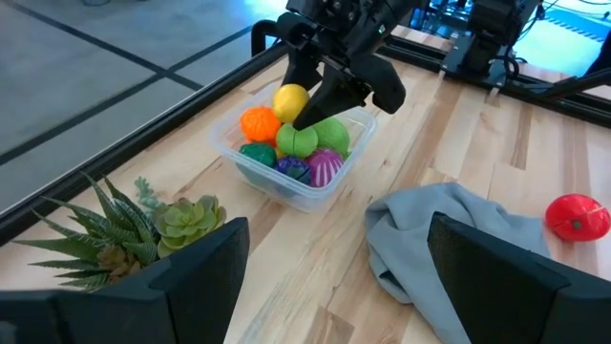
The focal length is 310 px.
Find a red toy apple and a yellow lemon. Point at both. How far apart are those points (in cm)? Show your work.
Red toy apple: at (578, 219), depth ≈ 36.0 cm
Yellow lemon: at (291, 96), depth ≈ 33.2 cm
Difference in the image plane ≈ 36.2 cm
Depth difference = 36.0 − 33.2 = 2.8 cm
Distance = √(difference in the image plane² + depth difference²) = √(36.2² + 2.8²) = 36.3 cm
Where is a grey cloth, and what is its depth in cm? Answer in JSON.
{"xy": [399, 214], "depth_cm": 33.5}
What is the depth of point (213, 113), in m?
0.506
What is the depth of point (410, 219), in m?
0.331
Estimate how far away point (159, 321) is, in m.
0.055
